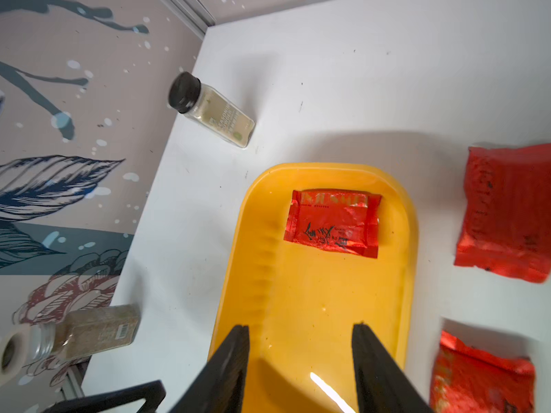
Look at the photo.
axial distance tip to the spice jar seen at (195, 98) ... 22.1 centimeters
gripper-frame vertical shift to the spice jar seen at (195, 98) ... 7.1 centimeters up
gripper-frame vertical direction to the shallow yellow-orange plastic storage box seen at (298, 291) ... down
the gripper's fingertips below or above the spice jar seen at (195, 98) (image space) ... below
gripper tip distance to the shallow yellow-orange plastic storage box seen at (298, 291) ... 16.1 centimeters
